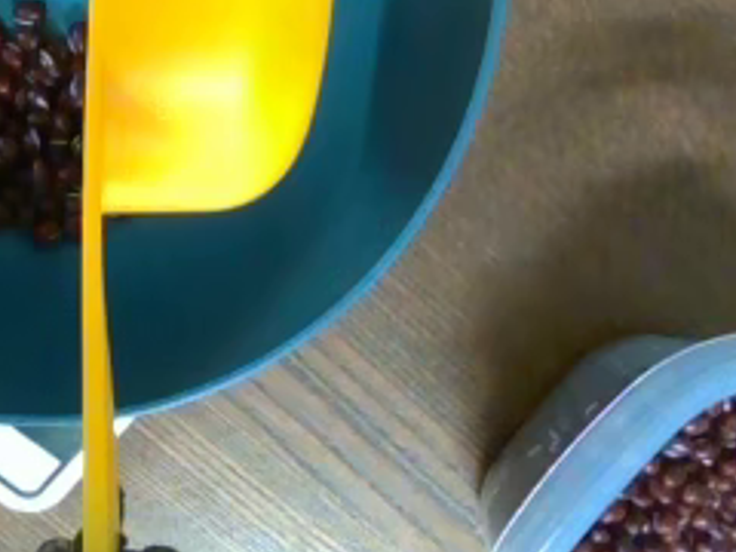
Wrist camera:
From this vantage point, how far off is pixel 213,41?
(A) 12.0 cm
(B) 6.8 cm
A
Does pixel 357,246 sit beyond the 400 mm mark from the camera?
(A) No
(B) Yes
A
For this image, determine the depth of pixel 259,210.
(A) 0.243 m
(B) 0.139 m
A
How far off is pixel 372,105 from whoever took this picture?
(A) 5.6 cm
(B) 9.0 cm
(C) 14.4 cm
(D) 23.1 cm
D
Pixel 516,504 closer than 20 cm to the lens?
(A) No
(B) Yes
A
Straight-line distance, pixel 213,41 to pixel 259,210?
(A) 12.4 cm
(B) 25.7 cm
A
